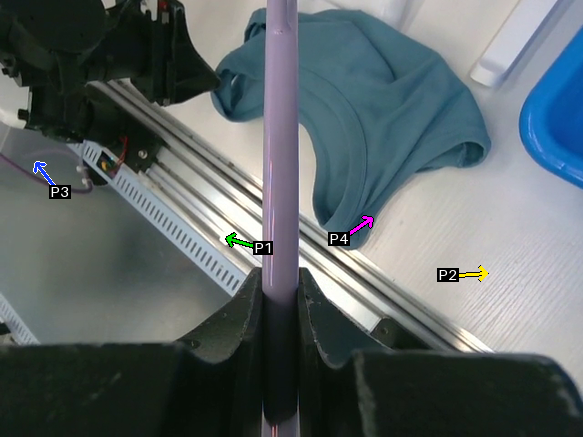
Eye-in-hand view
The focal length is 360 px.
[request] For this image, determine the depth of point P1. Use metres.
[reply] ~0.508 m
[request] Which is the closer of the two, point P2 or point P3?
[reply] point P2
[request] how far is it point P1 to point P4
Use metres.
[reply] ~0.207 m
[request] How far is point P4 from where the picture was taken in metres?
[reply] ~0.418 m
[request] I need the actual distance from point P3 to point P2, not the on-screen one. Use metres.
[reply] ~0.775 m
